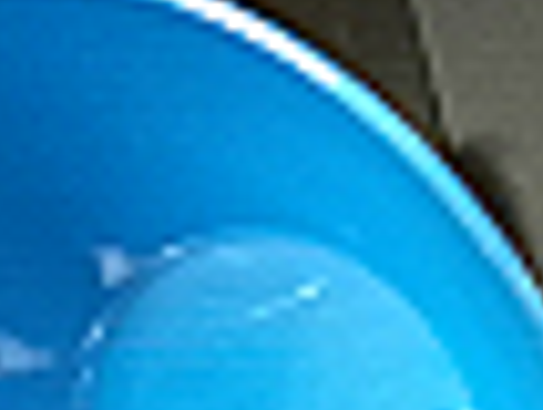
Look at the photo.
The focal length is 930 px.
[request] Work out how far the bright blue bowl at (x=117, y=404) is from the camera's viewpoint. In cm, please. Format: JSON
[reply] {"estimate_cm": 18.8}
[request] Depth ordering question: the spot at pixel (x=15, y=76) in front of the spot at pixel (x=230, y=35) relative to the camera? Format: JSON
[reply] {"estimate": false}
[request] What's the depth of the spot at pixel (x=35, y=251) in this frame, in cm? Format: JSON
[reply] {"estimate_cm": 17.5}
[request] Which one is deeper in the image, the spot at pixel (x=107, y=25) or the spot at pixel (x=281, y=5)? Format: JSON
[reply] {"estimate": "spot at pixel (x=281, y=5)"}
